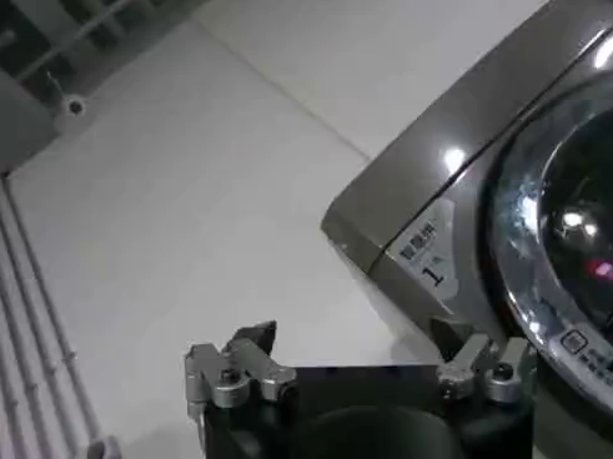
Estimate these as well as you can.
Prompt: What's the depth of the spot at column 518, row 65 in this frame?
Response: 67.8 cm.

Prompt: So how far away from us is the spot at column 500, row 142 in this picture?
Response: 62.9 cm.

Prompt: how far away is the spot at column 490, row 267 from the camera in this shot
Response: 55.2 cm.

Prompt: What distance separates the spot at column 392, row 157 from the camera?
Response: 69.3 cm.

